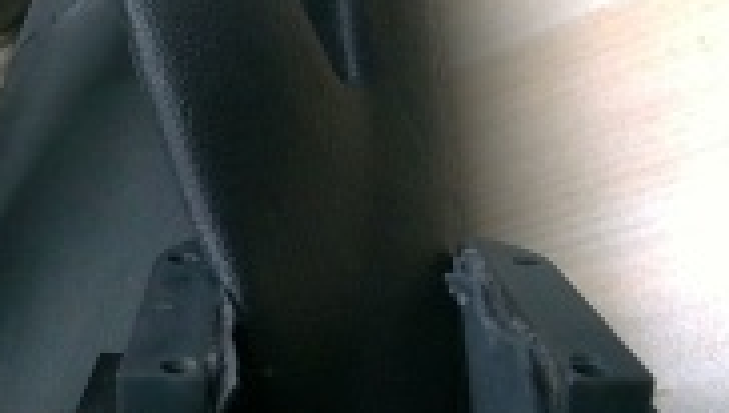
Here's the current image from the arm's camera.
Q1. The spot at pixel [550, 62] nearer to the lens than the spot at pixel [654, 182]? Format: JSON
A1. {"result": false}

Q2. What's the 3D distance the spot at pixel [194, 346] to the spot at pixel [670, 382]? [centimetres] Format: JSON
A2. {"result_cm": 7.4}

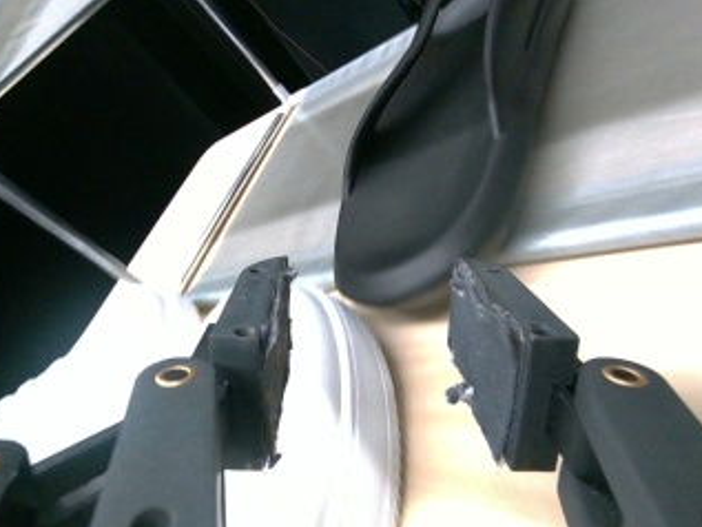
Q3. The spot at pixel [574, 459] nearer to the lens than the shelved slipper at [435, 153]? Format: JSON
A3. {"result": true}

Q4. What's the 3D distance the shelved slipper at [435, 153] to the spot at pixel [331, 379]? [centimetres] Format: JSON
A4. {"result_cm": 11.0}

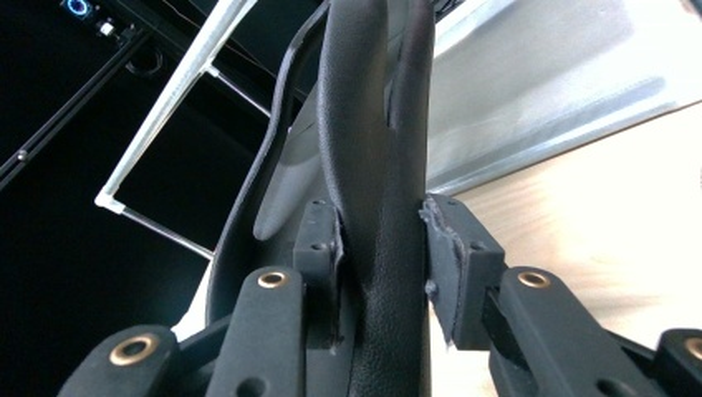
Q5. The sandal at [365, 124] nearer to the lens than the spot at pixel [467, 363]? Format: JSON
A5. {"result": true}

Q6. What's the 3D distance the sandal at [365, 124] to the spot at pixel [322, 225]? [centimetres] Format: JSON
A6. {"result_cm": 3.2}

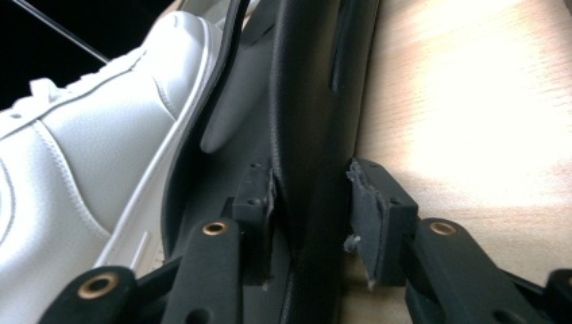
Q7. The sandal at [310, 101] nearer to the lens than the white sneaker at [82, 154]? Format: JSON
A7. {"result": true}

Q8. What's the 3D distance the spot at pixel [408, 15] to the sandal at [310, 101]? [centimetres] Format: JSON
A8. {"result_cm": 9.8}

